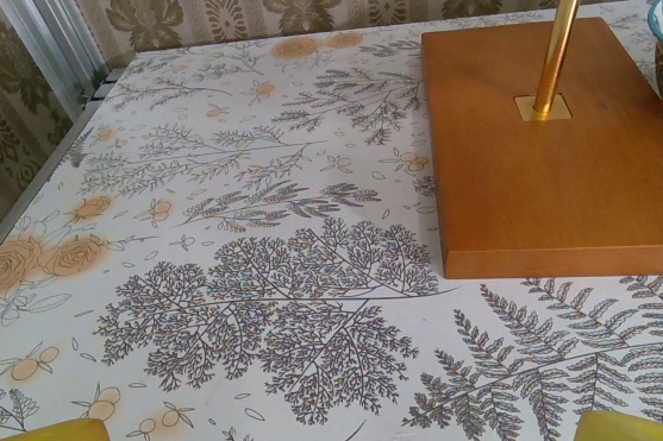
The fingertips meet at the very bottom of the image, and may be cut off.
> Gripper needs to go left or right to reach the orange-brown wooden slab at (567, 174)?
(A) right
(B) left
(A) right
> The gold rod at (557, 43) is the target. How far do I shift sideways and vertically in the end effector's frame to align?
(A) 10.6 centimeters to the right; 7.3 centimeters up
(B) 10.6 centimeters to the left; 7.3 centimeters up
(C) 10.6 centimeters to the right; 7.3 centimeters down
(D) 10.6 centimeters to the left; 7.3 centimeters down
(A) 10.6 centimeters to the right; 7.3 centimeters up
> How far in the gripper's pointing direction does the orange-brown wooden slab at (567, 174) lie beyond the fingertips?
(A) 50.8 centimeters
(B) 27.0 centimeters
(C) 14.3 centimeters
(C) 14.3 centimeters
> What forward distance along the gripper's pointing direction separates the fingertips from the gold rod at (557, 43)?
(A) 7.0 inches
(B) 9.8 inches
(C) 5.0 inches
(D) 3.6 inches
(A) 7.0 inches
